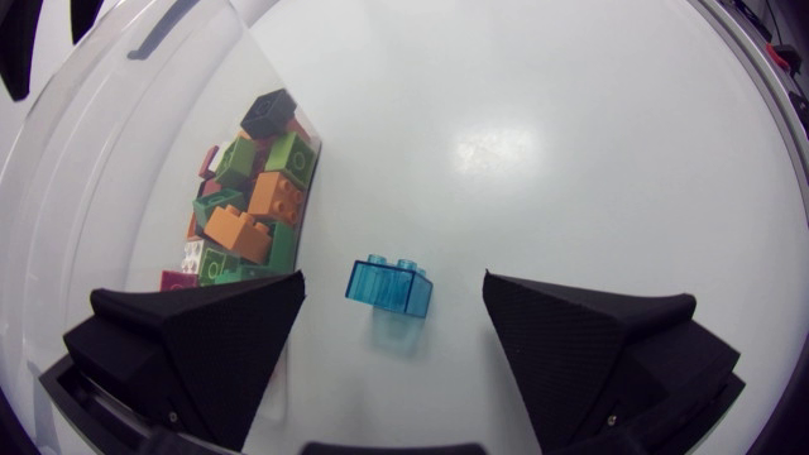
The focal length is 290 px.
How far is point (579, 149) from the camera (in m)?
0.142
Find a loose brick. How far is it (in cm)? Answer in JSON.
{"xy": [389, 285], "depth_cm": 12.4}
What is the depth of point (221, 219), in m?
0.127
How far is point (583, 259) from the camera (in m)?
0.119
